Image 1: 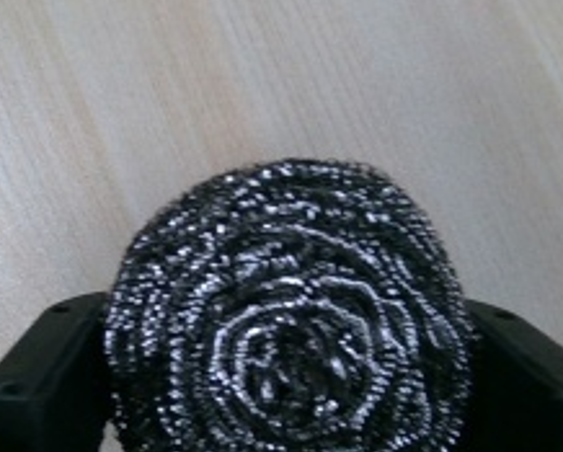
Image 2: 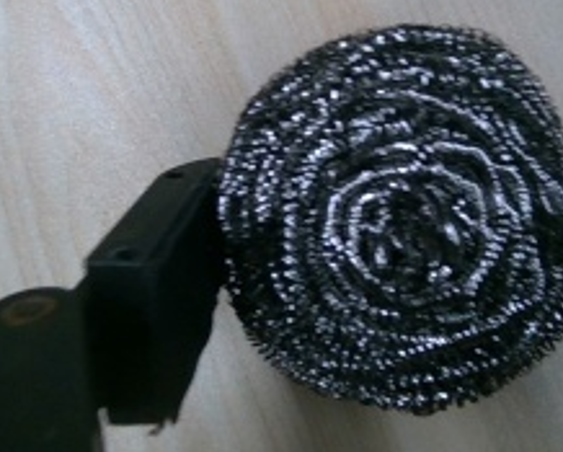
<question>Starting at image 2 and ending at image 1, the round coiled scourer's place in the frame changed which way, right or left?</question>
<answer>Left.</answer>
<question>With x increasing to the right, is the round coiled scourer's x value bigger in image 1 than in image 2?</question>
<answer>No.</answer>
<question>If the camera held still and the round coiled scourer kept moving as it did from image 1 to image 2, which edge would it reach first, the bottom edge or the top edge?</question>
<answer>The top edge.</answer>
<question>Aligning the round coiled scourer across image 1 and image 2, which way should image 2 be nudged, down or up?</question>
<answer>Down.</answer>
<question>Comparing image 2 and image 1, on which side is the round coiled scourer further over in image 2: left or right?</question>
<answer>Right.</answer>
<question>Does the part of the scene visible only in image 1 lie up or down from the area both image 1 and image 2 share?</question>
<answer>Up.</answer>
